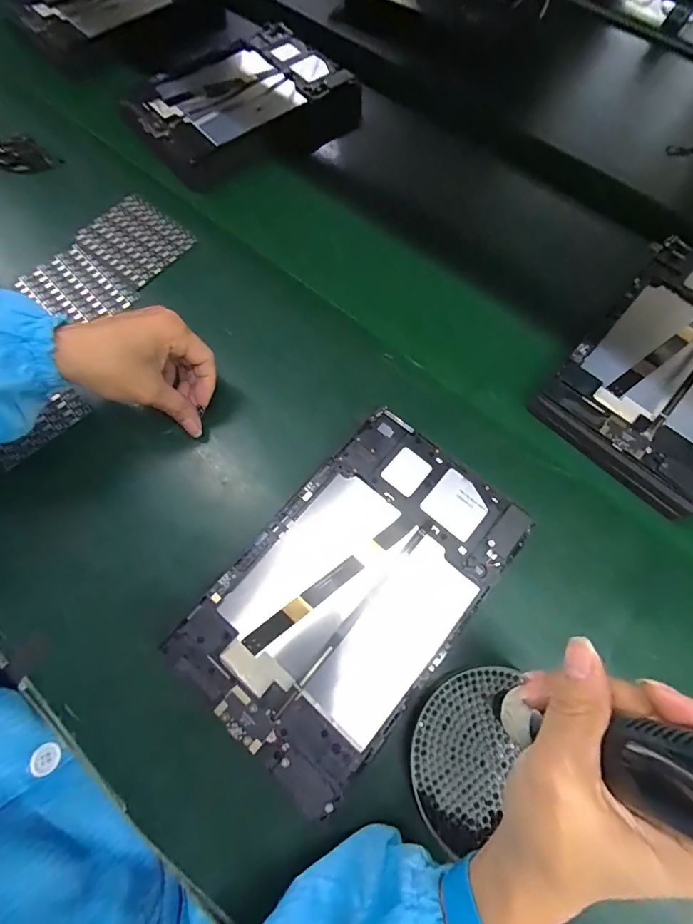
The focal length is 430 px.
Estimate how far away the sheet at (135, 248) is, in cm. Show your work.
Opposite edges: (102, 213), (162, 272)
True size: about 8.8 cm
Size in pixels = sqrt((162 - 102)^2 + (272 - 213)^2) = 84 px
Distance = focal length * true size / size in pixels = 430 * 8.8 / 84 = 45.0 cm
